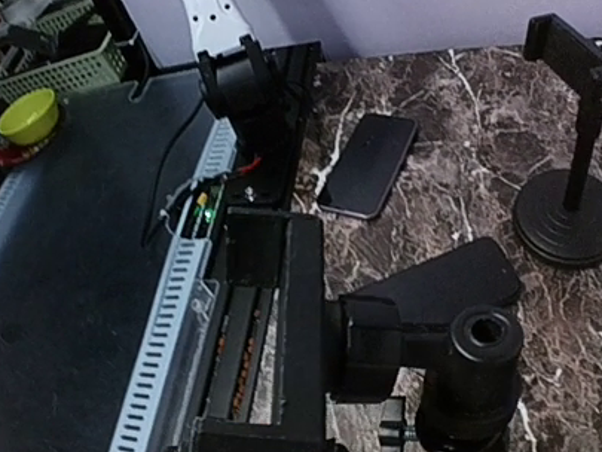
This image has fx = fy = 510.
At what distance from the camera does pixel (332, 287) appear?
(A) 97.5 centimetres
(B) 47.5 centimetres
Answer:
B
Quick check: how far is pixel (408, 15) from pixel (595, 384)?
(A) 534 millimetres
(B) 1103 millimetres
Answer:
A
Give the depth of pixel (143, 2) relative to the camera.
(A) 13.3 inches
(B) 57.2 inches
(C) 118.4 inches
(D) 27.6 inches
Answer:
D
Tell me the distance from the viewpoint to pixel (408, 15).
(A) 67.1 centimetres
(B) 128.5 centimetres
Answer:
A
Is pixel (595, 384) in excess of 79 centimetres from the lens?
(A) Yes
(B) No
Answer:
B
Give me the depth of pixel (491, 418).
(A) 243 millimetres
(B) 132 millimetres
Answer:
B
